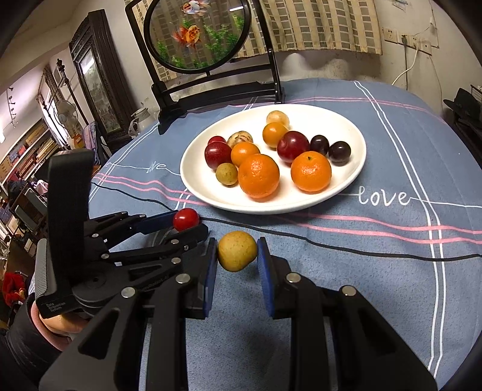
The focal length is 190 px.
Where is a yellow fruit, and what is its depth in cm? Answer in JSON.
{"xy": [237, 250], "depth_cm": 11.1}
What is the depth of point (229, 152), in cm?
23.9
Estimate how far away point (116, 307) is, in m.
0.05
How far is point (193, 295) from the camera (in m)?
0.07
